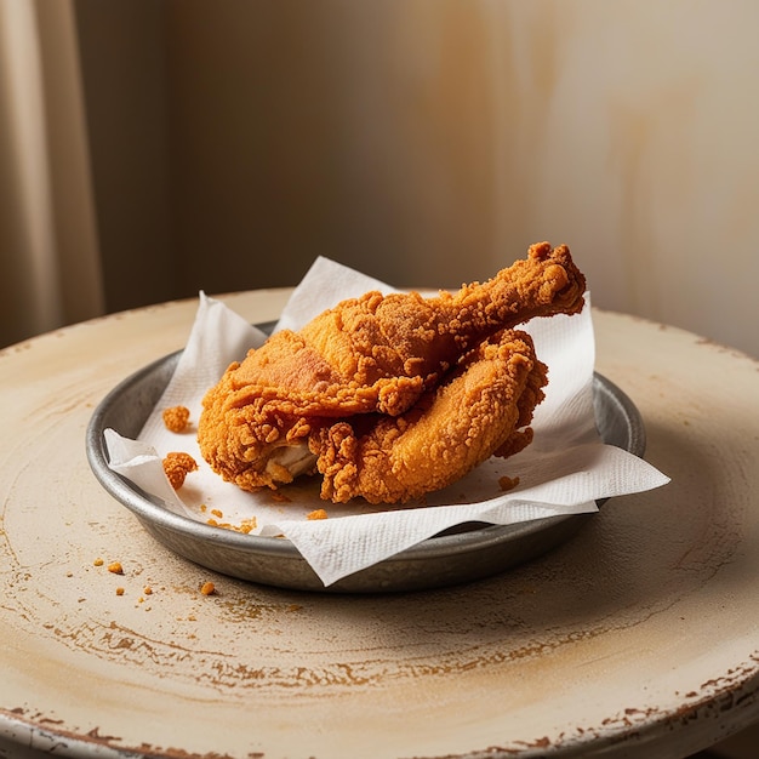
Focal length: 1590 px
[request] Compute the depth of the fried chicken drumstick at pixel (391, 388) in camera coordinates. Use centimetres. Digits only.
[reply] 61.4
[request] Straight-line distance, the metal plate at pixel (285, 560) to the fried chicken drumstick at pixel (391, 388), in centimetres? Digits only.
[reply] 9.1
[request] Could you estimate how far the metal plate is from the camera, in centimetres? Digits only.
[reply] 55.7
